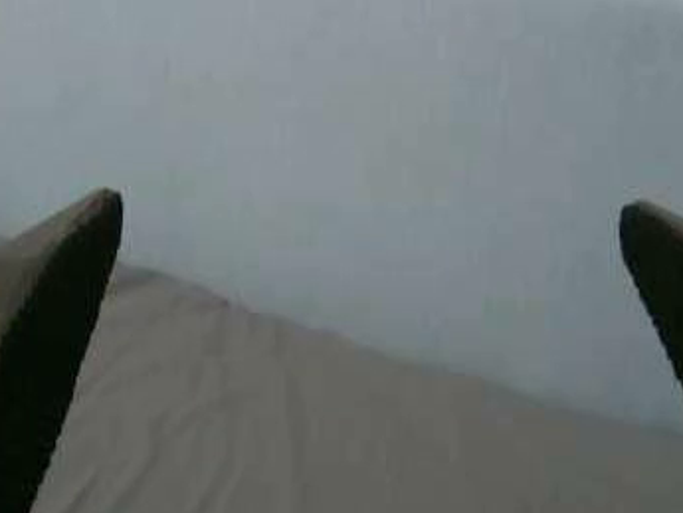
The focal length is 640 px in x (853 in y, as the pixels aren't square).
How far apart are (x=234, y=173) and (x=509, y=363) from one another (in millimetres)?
361

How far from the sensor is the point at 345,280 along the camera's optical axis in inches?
30.21

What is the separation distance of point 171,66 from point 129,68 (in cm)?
5.6

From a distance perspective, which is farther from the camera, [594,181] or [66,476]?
[594,181]

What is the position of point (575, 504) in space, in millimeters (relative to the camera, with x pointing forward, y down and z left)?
(537, 151, -190)

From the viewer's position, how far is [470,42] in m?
0.686

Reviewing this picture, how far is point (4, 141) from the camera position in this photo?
2.752 feet

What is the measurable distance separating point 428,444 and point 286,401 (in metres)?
0.132

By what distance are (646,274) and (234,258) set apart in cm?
69.8

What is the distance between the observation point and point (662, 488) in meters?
0.587

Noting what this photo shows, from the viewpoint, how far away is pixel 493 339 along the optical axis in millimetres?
742

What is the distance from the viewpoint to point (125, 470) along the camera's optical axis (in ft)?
1.621

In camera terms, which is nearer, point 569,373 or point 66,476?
point 66,476

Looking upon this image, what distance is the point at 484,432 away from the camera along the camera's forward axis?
1.975ft

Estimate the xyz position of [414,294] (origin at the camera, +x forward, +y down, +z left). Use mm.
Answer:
(752, 32, -84)

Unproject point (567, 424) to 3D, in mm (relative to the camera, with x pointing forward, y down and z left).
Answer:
(655, 125, -224)

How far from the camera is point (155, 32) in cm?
76.2

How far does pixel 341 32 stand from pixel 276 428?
340 mm

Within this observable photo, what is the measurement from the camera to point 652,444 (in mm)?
660

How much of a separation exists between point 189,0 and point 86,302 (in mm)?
687
